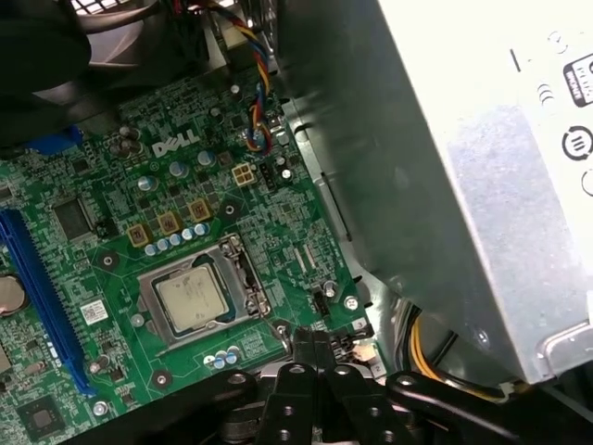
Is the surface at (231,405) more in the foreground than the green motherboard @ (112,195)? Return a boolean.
True
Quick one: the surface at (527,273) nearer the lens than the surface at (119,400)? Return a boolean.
True
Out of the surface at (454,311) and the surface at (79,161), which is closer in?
The surface at (454,311)
